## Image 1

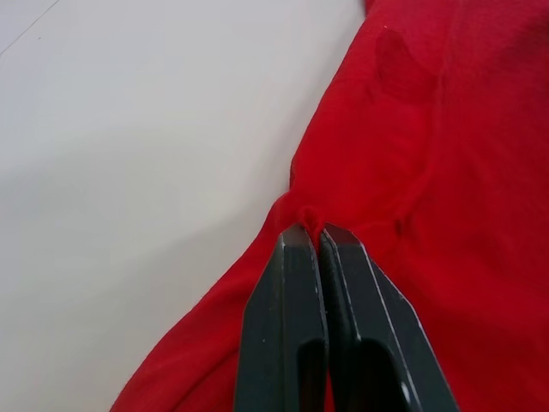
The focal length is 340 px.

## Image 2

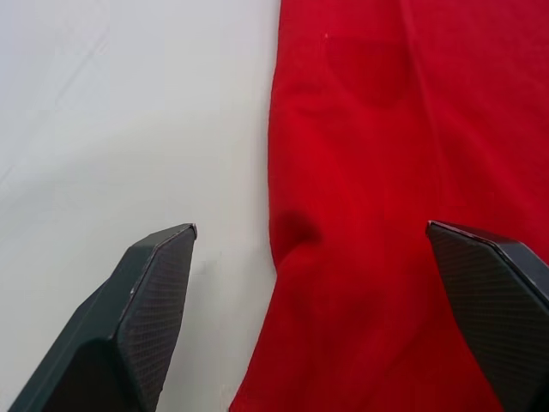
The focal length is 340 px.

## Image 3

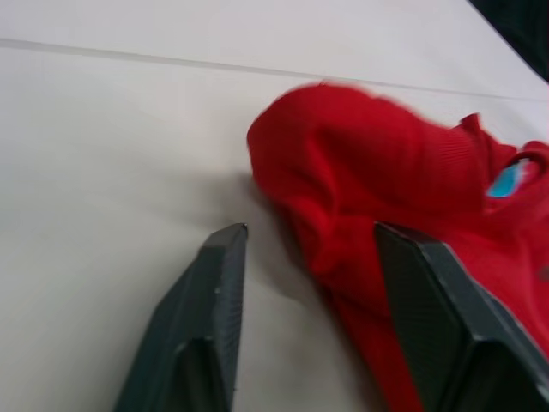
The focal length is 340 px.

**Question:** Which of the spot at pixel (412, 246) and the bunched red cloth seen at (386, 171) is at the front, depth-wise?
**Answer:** the spot at pixel (412, 246)

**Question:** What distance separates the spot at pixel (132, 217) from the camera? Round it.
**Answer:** 10 centimetres

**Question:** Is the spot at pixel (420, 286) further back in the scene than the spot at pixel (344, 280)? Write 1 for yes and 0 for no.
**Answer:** 0

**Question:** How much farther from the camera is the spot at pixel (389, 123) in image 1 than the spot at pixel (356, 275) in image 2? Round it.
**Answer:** 5 centimetres

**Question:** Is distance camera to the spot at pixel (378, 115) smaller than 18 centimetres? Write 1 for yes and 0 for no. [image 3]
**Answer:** 1

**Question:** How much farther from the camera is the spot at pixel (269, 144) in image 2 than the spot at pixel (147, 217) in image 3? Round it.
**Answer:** 4 centimetres

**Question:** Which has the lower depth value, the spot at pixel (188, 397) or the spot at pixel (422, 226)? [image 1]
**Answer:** the spot at pixel (188, 397)

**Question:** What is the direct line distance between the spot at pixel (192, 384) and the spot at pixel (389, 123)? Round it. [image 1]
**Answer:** 12 centimetres

